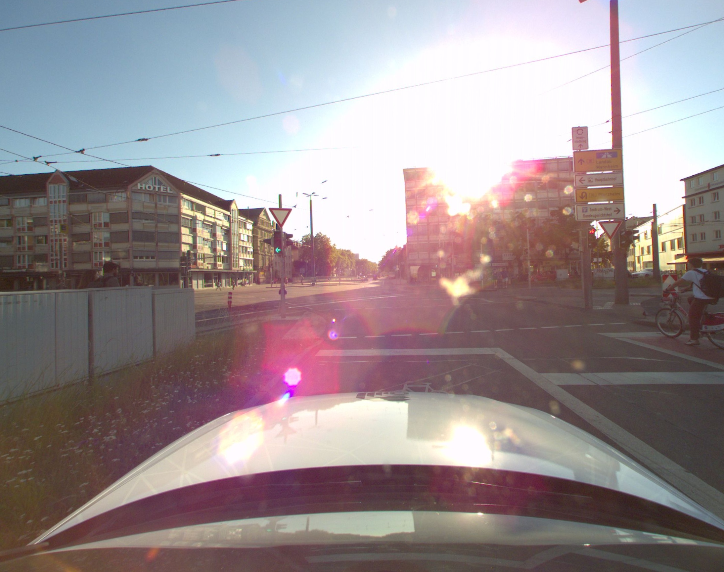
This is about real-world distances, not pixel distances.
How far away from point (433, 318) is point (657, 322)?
5.78m

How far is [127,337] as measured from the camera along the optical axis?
464 centimetres

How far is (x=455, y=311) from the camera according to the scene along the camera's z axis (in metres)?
12.7

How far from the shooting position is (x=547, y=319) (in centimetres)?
987

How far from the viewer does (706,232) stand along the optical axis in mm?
46933

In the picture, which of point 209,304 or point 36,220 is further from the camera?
point 36,220

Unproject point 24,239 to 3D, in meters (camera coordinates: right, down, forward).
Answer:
(-55.60, -7.71, 55.96)

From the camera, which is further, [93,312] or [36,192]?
[36,192]

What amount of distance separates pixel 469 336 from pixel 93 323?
6.90m

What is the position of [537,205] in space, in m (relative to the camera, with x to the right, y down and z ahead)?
(29.13, -13.04, 50.78)

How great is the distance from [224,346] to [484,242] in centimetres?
5285

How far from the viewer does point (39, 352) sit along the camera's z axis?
366cm

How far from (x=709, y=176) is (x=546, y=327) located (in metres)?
63.0

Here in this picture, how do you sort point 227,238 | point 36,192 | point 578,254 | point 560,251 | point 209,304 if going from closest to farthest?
point 209,304 → point 560,251 → point 578,254 → point 36,192 → point 227,238

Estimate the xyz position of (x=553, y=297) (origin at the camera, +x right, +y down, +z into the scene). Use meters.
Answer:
(10.38, 0.59, 16.78)

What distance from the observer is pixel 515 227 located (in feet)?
150

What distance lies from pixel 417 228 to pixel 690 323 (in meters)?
49.2

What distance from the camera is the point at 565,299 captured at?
608 inches

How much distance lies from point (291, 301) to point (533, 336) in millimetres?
15645

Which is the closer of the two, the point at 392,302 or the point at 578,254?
the point at 392,302

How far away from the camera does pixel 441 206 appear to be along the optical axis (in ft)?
175

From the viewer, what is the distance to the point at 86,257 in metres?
52.5

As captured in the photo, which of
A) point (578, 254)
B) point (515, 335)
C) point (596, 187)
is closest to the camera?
point (515, 335)
